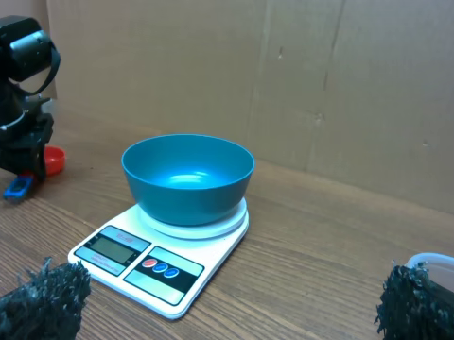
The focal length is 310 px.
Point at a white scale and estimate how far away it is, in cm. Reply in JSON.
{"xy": [156, 260], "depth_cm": 33.7}
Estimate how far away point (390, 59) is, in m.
0.515
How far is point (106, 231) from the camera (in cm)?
37.1
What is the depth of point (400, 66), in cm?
51.2
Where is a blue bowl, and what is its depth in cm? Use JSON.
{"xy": [187, 170], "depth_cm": 47.2}
